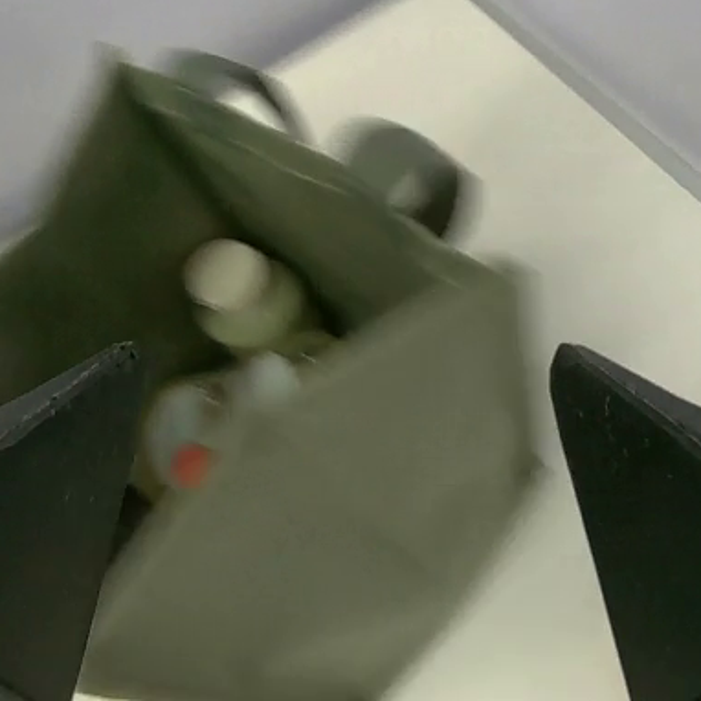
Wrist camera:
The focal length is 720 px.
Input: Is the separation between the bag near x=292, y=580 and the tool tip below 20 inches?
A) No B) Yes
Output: B
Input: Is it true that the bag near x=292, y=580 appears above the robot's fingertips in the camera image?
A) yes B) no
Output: B
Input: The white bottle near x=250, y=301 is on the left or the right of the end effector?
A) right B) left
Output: B
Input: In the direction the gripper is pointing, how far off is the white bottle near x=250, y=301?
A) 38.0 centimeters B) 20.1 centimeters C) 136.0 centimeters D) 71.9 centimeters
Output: B
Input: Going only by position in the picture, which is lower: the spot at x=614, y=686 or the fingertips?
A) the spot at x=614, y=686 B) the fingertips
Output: A
